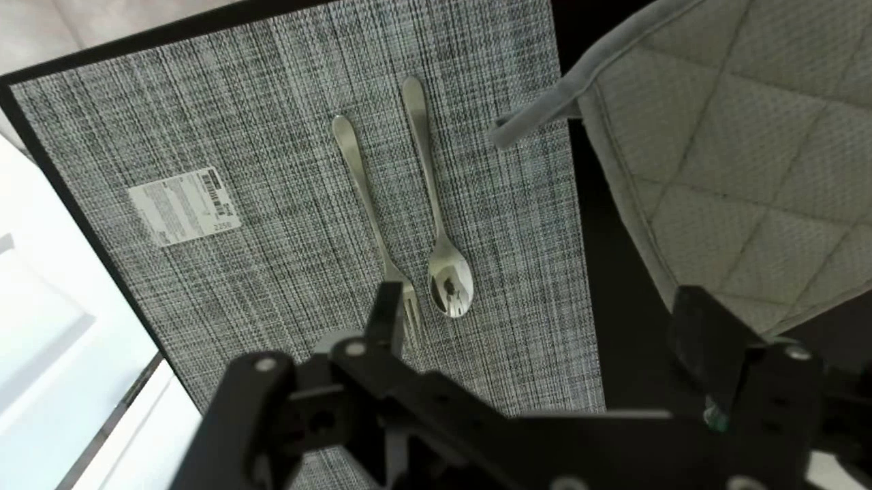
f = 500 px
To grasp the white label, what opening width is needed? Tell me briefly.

Somewhere near 0.061 m.

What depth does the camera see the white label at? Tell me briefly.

Roughly 0.337 m from the viewpoint.

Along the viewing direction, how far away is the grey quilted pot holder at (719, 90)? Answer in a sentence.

That's 0.213 m.

